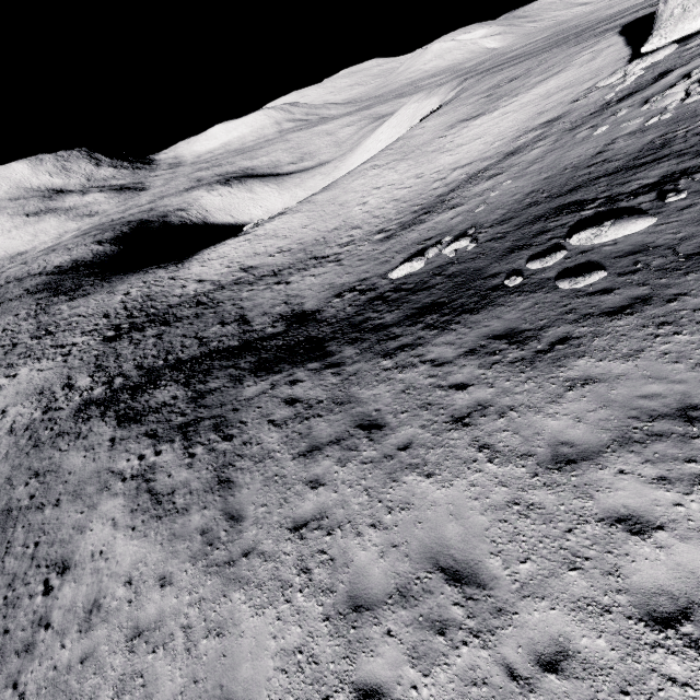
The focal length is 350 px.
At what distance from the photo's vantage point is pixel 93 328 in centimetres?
3575

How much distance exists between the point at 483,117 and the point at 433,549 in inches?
1723

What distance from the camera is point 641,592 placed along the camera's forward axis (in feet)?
13.6

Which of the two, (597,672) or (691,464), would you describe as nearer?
(597,672)

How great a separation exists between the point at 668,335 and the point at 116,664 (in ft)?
41.4

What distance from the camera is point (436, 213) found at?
24.7 metres

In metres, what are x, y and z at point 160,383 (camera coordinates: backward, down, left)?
(-20.45, 1.95, 11.09)

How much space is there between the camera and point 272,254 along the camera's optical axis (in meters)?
38.6

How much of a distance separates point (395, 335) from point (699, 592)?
9.34 metres

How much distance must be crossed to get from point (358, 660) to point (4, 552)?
1470 cm

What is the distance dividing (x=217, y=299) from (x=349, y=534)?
2997 cm

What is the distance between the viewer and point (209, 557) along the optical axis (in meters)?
8.16

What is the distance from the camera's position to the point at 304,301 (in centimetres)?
2311

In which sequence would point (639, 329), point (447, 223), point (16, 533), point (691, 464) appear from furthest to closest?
point (447, 223) → point (16, 533) → point (639, 329) → point (691, 464)

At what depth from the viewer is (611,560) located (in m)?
4.50

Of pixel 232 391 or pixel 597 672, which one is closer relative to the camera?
pixel 597 672

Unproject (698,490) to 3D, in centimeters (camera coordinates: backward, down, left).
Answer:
(-458, 184, -456)

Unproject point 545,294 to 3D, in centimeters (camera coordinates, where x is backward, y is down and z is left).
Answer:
(-966, -152, -539)

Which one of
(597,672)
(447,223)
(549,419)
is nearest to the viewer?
(597,672)

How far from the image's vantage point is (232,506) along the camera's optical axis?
9.23m

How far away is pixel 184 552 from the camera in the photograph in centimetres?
866

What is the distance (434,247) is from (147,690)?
59.7 ft
